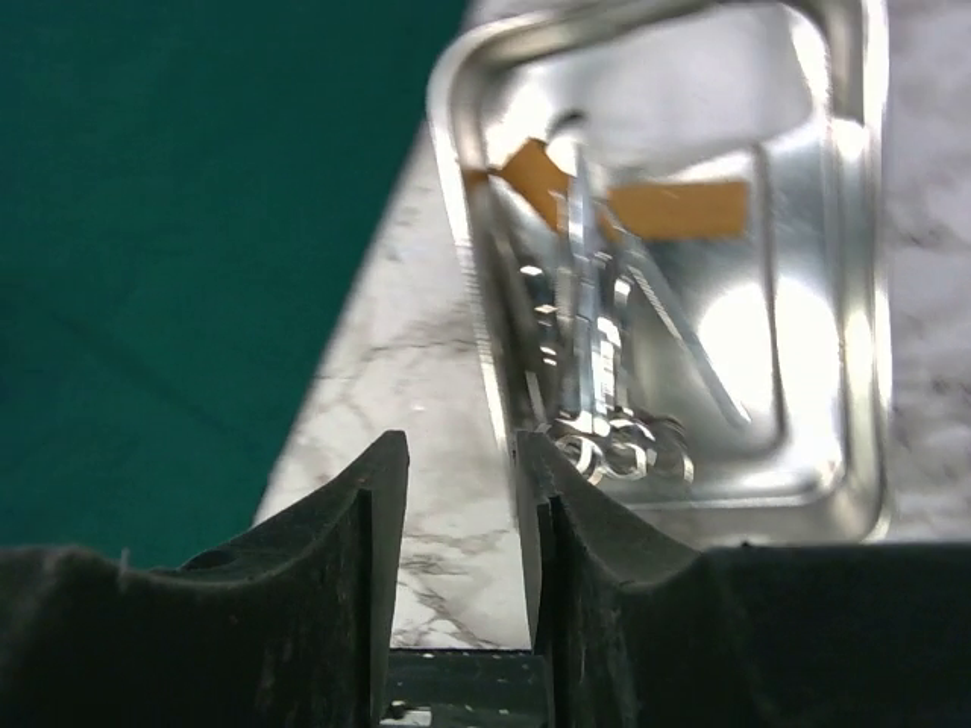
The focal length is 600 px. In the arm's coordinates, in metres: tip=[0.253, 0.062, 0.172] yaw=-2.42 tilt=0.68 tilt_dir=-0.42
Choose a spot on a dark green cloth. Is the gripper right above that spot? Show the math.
Dark green cloth: pixel (204, 152)
Where the gripper would land: (571, 323)
Offset right in the picture ≈ -0.200 m
Offset up in the picture ≈ 0.084 m
Picture right, in the arm's axes = (cos(yaw), sin(yaw)) = (cos(-2.42), sin(-2.42)) = (-0.751, -0.661)
Picture up, in the arm's axes = (-sin(yaw), cos(yaw)) = (0.661, -0.751)
Move = offset right × picture right + offset up × picture up = -0.200 × (-0.751, -0.661) + 0.084 × (0.661, -0.751) = (0.206, 0.069) m
Target = tip + move = (0.253, 0.062) + (0.206, 0.069) = (0.459, 0.131) m
Length of the move = √(0.206² + 0.069²) = 0.217 m
Lined up (within 0.02 m)? 0.217 ≥ 0.02, so no
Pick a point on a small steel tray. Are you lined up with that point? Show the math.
Small steel tray: pixel (783, 299)
Where the gripper would land: (571, 323)
Offset right in the picture ≈ 0.094 m
Offset up in the picture ≈ 0.016 m
Picture right, in the arm's axes = (cos(yaw), sin(yaw)) = (cos(-2.42), sin(-2.42)) = (-0.751, -0.661)
Picture up, in the arm's axes = (-sin(yaw), cos(yaw)) = (0.661, -0.751)
Move = offset right × picture right + offset up × picture up = 0.094 × (-0.751, -0.661) + 0.016 × (0.661, -0.751) = (-0.060, -0.074) m
Target = tip + move = (0.253, 0.062) + (-0.060, -0.074) = (0.193, -0.012) m
Length of the move = √((-0.060)² + (-0.074)²) = 0.095 m
Lined up (within 0.02 m)? 0.095 ≥ 0.02, so no
